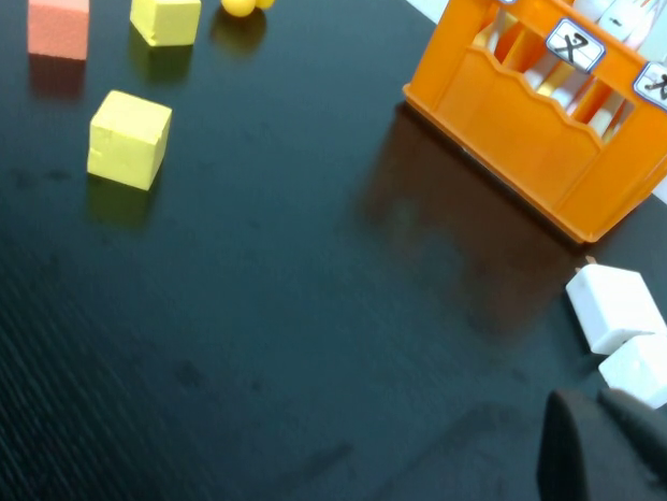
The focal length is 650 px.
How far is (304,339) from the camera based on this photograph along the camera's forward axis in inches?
13.09

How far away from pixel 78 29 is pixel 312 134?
15.9cm

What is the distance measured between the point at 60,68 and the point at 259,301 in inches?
7.94

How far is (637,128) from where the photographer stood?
1.393 feet

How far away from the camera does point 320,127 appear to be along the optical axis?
458 mm

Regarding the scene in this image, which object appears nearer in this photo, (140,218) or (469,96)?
(140,218)

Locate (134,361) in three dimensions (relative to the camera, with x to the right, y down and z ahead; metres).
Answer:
(-0.089, 0.050, 0.292)

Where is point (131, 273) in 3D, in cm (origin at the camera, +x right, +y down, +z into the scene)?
(-10.0, 1.1, 32.3)

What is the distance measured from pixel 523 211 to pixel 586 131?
6.9cm

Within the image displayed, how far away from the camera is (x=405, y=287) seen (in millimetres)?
383

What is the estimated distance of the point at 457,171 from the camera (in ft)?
1.588

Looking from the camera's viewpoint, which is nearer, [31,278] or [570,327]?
[31,278]

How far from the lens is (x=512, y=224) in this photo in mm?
464

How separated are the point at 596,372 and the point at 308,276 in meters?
0.183

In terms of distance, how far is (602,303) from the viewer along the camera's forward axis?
398 millimetres

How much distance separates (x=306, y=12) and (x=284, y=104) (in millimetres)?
146

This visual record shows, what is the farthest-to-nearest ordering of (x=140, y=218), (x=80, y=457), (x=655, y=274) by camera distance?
(x=655, y=274) → (x=140, y=218) → (x=80, y=457)

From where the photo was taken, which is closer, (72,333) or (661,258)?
(72,333)

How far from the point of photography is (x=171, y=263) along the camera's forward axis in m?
0.335

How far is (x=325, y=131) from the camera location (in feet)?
1.501

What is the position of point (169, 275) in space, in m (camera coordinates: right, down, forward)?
(-0.083, 0.013, 0.330)

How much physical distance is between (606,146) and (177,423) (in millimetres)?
332

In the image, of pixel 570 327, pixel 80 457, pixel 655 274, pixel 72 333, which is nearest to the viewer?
pixel 80 457
